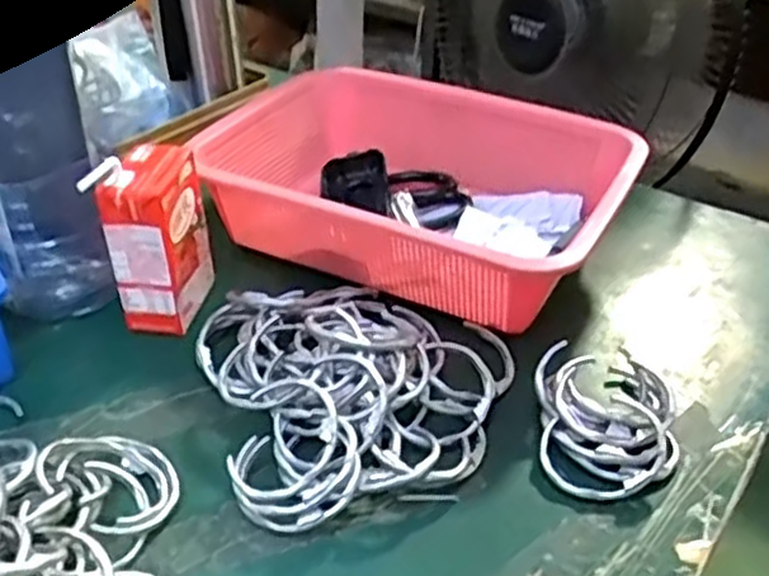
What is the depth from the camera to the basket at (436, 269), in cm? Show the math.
Edge pixels: (192, 138), (582, 266)
Actual span across the line of sight: about 31.4 cm
Span in the image = sqrt((582 - 192)^2 + (266 - 138)^2) = 410 px
Focal length: about 800 px
Distance from the camera = focal length * actual span / span in the image = 800 * 31.4 / 410 = 61.3 cm
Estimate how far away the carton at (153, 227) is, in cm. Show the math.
Edge pixels: (116, 157), (181, 335)
Actual span across the line of sight: about 12.5 cm
Span in the image = sqrt((181 - 116)^2 + (335 - 157)^2) = 189 px
Distance from the camera = focal length * actual span / span in the image = 800 * 12.5 / 189 = 52.9 cm
